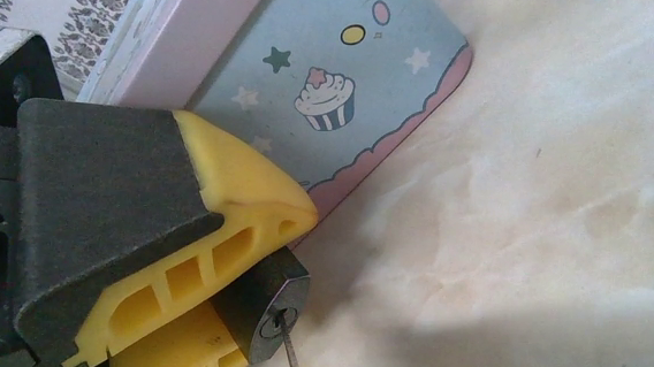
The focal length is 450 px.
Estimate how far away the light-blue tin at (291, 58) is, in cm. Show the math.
Physical span ≈ 7.4 cm
Edge pixels: (175, 1), (419, 121)
Span in the image = √((419 - 175)² + (121 - 1)²) = 272 px
Distance from the camera = focal length × physical span / span in the image = 450 × 7.4 / 272 = 12.2 cm
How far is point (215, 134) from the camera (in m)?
0.111
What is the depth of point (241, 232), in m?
0.099
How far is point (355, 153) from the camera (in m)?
0.140
